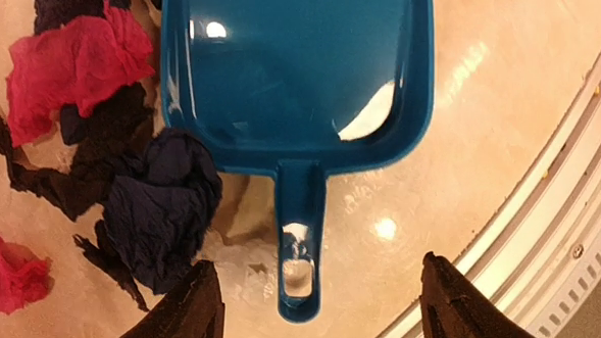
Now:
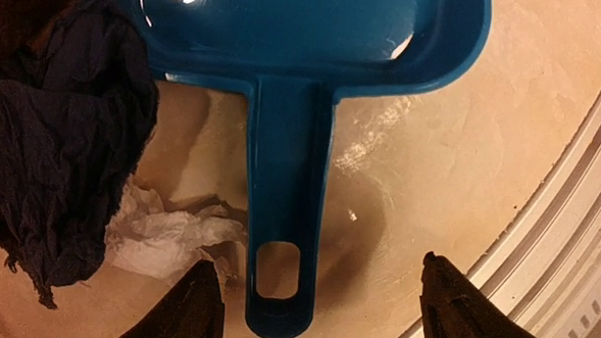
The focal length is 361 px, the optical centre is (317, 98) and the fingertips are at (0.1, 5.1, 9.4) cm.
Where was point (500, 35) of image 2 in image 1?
[454, 107]
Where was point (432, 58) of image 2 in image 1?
[395, 136]
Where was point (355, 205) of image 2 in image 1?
[349, 236]
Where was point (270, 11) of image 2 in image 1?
[286, 114]
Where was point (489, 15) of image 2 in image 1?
[431, 103]
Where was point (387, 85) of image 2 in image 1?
[362, 162]
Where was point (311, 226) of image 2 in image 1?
[317, 250]
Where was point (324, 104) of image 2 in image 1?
[320, 178]
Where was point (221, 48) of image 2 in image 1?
[254, 140]
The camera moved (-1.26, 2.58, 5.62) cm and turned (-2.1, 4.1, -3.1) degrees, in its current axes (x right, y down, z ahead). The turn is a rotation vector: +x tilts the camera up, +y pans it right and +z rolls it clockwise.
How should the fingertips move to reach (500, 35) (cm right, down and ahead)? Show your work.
Same point in image 1: (454, 107)
Lens distortion: too large to triangulate
Depth by eye ≈ 12.3 cm
Right of the camera ≈ 6.9 cm
Down from the camera ≈ -2.4 cm
From the fingertips = (right, down, depth) - fingertips = (6.9, -2.4, 12.3) - (0.1, 5.1, 9.4) = (6.8, -7.5, 2.9) cm
Between the fingers? no
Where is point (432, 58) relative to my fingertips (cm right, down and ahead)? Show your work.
Same point in image 1: (395, 136)
Lens distortion: small
Corrected for the turn = (395, 136) rotated by (2.1, -4.1, 3.1) degrees = (366, 126)
Parallax in y = 126 - 58 = 68 px
Pixels from centre = 126 - 98 = 28 px
Depth = (focal length * move down - pixels from centre * move ahead) / parallax = (361 * 2.58 - 28 * 5.62) / 68 = (931.38 - 157.36) / 68 = 774.02 / 68 = 11.4 cm
Right of the camera ≈ 3.8 cm
Down from the camera ≈ -1.3 cm
From the fingertips = (right, down, depth) - fingertips = (3.8, -1.3, 11.4) - (0.1, 5.1, 9.4) = (3.7, -6.4, 2.0) cm
Between the fingers? no
